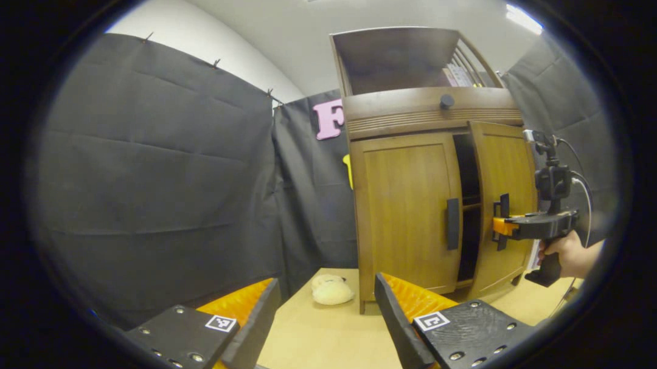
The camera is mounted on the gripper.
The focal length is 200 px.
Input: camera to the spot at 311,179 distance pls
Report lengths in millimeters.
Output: 926 mm
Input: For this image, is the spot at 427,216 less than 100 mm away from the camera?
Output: no
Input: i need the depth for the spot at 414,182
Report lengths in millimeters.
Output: 291 mm
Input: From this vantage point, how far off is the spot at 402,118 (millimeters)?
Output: 291 mm
